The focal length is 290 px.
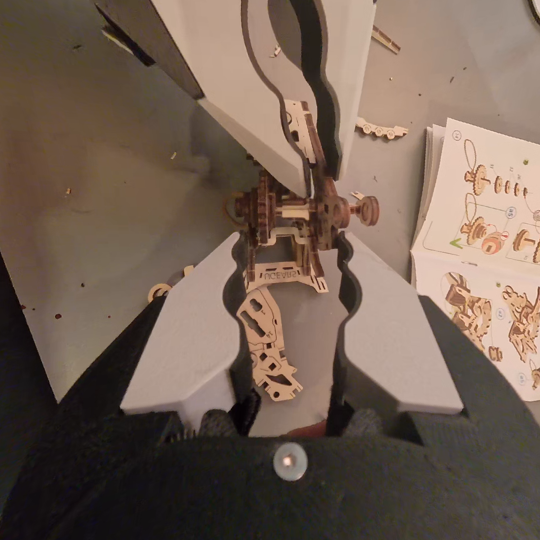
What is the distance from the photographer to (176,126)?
169mm

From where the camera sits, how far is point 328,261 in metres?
0.179

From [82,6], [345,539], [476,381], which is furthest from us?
[82,6]

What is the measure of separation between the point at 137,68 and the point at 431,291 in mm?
218

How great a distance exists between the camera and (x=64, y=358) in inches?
6.28

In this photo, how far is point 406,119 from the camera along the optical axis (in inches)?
7.39

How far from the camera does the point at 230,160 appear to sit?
0.172 m

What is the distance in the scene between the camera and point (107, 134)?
164mm

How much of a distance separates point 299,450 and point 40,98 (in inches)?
8.09

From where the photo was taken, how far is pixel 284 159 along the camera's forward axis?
0.112 metres

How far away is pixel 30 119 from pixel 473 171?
25.5cm

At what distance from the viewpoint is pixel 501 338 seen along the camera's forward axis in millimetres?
181

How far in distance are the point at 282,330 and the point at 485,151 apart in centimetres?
17.3

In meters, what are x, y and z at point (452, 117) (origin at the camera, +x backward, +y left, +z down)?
(-0.192, -0.131, -0.109)

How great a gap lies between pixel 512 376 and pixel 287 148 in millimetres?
200

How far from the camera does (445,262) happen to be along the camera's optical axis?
7.25 inches

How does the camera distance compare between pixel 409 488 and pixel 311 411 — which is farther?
pixel 311 411

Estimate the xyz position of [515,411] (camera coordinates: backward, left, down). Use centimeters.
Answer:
(-5.8, -5.2, 3.0)

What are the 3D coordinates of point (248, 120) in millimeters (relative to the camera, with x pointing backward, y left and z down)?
(-99, 7, -52)

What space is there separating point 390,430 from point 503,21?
0.302 m

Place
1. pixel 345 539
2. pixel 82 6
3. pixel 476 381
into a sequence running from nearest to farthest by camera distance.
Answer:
pixel 345 539 → pixel 476 381 → pixel 82 6

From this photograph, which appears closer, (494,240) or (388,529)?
(388,529)

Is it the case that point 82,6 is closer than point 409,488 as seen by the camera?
No
